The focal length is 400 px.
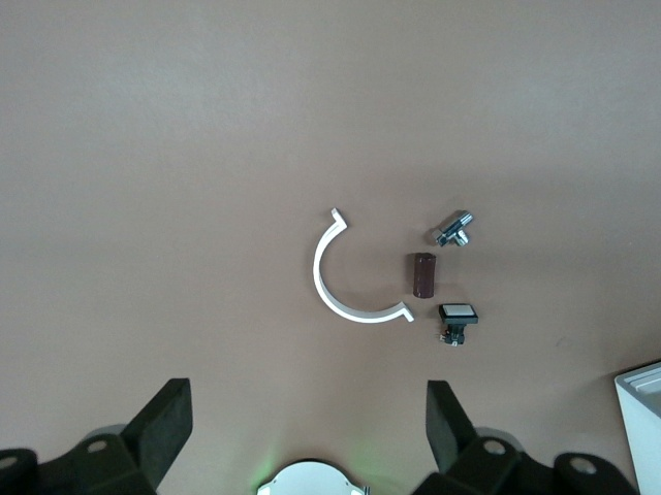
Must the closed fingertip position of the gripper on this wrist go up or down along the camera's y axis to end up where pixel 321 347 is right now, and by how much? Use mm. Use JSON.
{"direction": "down", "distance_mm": 87}

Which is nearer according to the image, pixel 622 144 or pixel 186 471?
pixel 622 144

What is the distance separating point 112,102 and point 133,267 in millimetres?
230

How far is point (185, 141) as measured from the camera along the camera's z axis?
1.761 feet

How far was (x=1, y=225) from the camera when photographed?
570 mm

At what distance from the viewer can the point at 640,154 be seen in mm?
541

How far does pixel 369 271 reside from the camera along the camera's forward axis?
23.23 inches

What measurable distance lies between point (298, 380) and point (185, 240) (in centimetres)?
28.2

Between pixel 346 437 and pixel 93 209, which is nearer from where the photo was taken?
pixel 93 209

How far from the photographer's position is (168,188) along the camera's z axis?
55.5 centimetres

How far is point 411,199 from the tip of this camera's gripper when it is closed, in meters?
0.43

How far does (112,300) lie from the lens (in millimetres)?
604

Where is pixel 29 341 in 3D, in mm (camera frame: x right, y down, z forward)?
(-479, 142, 625)

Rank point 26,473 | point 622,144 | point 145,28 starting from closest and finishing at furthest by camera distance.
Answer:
point 26,473 < point 145,28 < point 622,144

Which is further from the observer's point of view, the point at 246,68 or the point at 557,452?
the point at 557,452

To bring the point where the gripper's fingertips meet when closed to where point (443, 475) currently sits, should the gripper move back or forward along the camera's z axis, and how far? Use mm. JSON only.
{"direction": "back", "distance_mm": 75}

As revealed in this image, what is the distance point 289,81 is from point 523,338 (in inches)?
20.17

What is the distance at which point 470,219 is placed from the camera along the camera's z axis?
548 millimetres

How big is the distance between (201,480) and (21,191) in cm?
55.2

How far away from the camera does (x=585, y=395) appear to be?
25.69 inches

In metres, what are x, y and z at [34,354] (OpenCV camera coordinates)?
(-0.476, 0.163, 0.631)

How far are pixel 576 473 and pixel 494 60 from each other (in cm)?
53.0

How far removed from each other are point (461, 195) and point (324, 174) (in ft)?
0.63

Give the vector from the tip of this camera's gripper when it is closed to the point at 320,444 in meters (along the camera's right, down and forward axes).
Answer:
(-0.012, 0.269, 0.517)

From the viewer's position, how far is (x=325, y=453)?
0.69m

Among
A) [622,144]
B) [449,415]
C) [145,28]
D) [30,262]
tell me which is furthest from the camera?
[30,262]

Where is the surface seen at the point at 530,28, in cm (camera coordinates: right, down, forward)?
(24.6, -28.0, 49.6)
